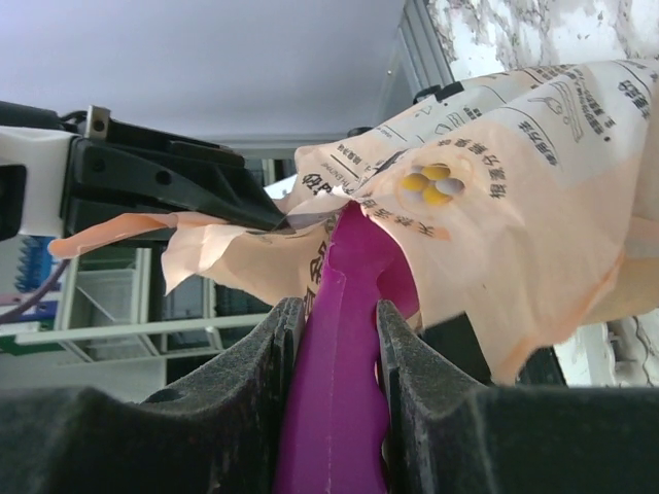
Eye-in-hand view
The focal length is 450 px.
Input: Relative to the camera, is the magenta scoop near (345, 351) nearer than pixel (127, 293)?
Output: yes
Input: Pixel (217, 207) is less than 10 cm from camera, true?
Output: no
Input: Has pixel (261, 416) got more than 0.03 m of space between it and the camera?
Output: yes
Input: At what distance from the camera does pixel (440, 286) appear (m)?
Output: 0.134 m or so.
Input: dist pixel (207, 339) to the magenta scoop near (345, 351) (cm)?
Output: Roughly 223.6 cm.
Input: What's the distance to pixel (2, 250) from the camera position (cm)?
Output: Around 238.9 cm.
